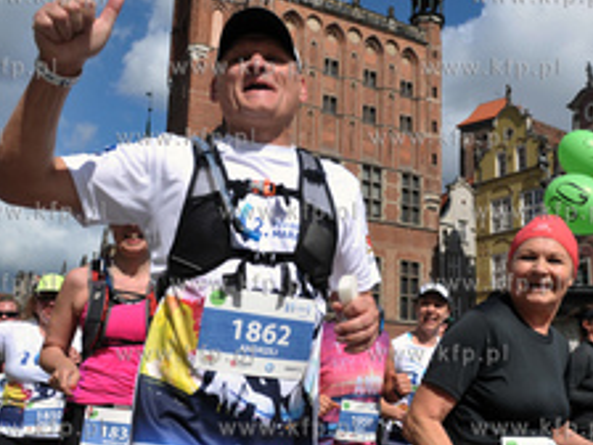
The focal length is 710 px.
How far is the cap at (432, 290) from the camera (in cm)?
390.0
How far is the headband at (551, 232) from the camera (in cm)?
187.0
